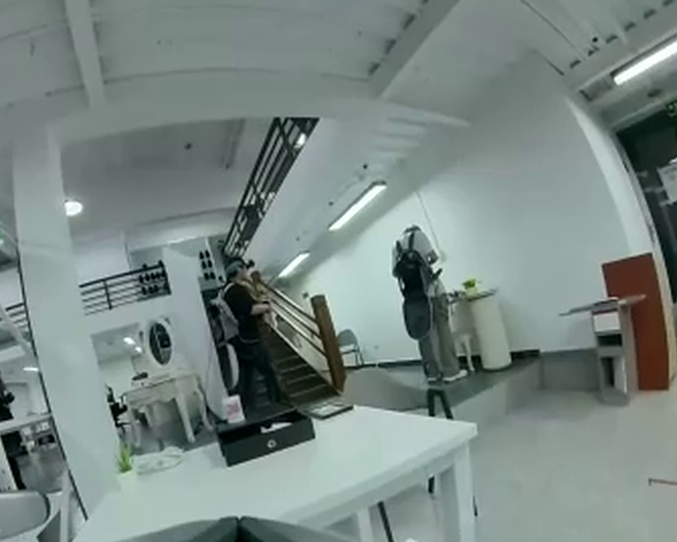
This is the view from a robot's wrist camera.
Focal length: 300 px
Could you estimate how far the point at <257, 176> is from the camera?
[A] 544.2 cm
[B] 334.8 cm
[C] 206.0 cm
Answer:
[A]
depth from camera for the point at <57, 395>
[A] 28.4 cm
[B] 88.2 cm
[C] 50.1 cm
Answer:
[B]
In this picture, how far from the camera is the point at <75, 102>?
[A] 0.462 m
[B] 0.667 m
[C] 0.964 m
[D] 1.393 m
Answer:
[D]
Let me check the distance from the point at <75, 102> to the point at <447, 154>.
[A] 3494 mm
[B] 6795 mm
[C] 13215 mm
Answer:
[A]
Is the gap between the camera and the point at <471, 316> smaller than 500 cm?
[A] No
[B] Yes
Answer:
[B]
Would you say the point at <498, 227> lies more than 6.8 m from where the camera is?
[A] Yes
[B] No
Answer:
[B]
